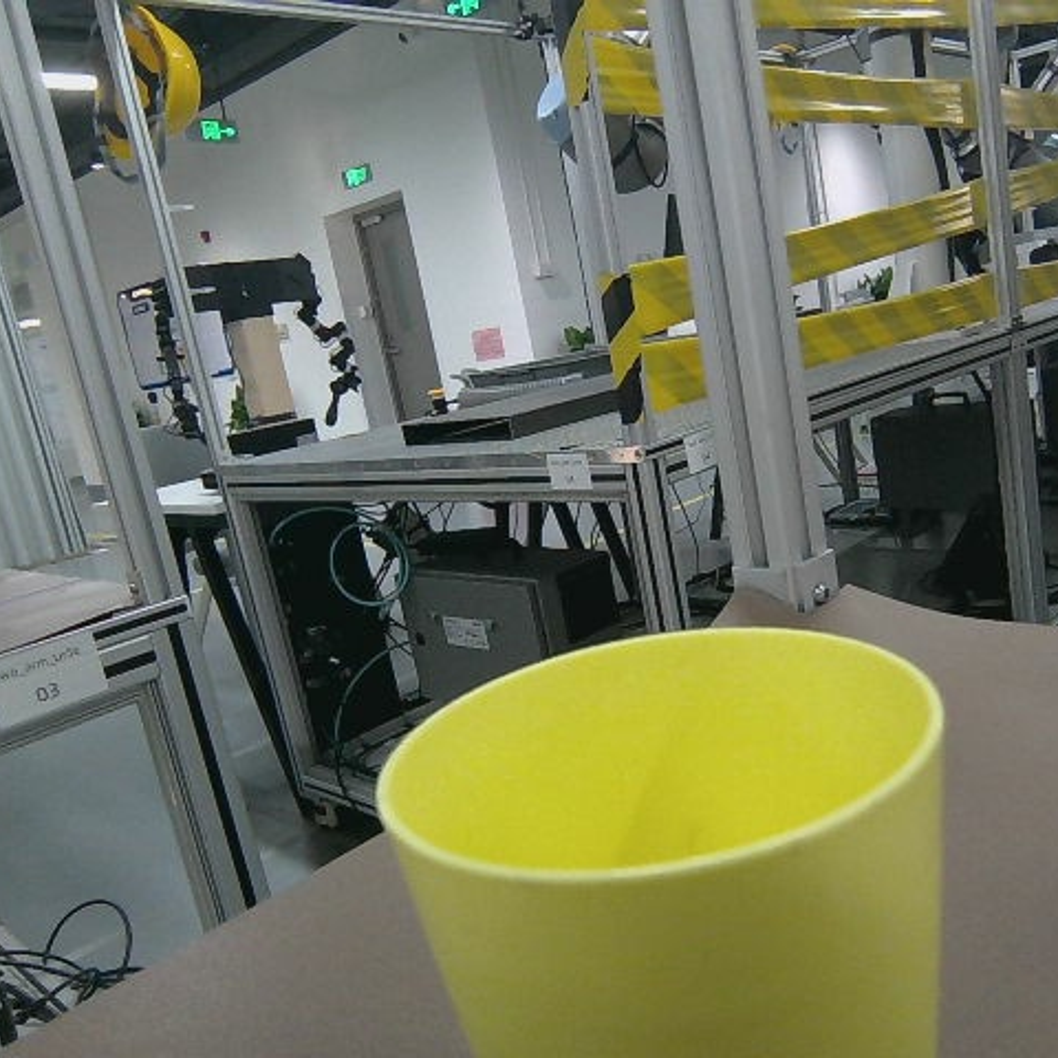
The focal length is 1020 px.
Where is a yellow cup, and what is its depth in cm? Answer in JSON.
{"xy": [668, 838], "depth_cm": 17.6}
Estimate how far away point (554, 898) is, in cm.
10.7
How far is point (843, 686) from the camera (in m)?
0.161
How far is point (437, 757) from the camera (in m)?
0.148
